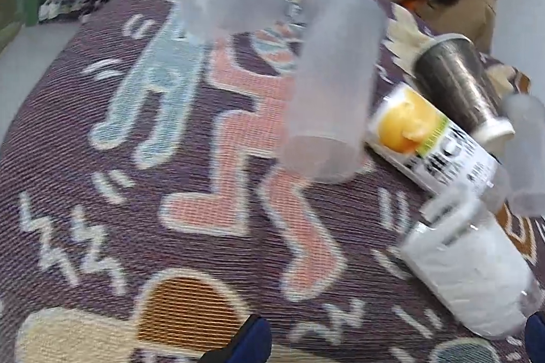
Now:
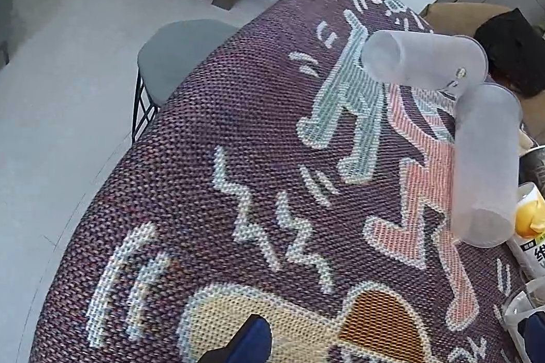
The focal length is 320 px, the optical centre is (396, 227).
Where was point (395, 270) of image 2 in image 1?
[201, 247]
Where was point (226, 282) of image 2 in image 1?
[40, 309]
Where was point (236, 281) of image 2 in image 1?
[47, 306]
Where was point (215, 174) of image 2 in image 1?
[22, 218]
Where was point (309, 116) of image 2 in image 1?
[104, 119]
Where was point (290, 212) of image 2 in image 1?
[85, 224]
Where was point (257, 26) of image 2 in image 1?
[57, 62]
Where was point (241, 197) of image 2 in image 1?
[44, 228]
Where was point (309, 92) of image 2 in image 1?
[106, 95]
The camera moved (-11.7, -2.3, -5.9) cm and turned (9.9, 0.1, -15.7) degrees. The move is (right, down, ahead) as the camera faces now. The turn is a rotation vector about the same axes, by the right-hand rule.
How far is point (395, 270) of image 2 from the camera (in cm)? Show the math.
Match in image 1: (201, 247)
Lens distortion: too large to triangulate
Estimated depth ≈ 22.0 cm
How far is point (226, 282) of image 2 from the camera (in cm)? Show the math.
Match in image 1: (40, 309)
Lens distortion: too large to triangulate
Estimated depth ≈ 13.5 cm
